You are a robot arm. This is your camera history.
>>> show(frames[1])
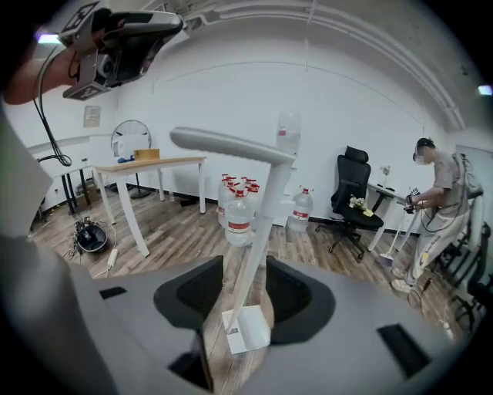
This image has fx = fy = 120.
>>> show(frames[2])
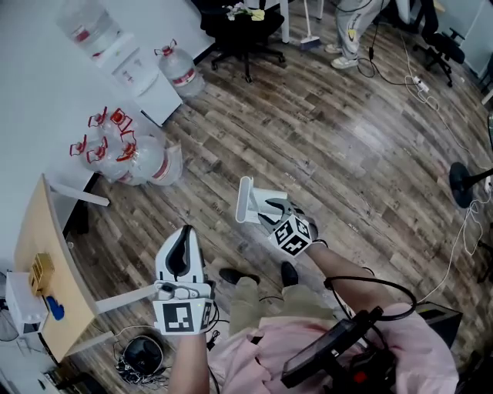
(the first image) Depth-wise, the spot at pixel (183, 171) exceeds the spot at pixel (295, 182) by 54 centimeters.
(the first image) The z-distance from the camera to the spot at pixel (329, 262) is 87 centimeters.
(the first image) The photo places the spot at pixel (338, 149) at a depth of 118 centimeters.
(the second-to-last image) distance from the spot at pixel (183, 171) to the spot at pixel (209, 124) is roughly 84 centimeters
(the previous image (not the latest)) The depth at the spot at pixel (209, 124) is 141 centimeters.
